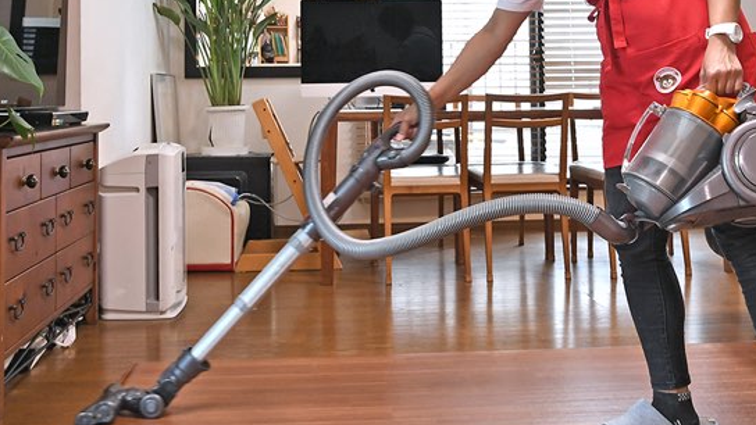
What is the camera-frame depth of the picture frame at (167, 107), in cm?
466.0
